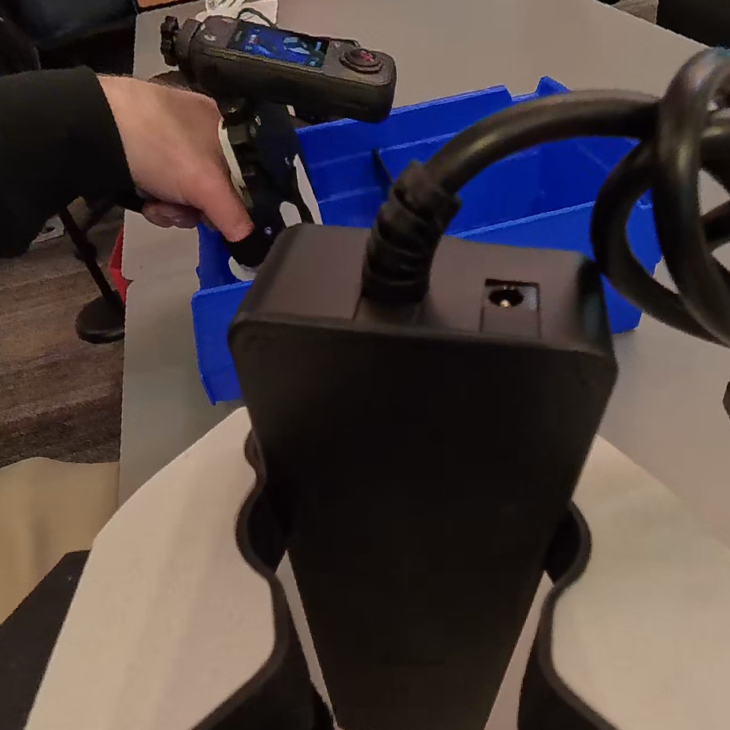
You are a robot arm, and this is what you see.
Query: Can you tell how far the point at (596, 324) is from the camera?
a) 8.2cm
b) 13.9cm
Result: a
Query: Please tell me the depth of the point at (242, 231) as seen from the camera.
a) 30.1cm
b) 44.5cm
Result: b
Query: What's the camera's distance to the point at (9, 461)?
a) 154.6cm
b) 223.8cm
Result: a
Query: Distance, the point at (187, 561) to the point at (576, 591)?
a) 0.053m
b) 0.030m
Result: a
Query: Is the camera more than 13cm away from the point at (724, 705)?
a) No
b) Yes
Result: a
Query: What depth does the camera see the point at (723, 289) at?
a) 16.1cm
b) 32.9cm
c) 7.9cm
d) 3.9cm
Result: c
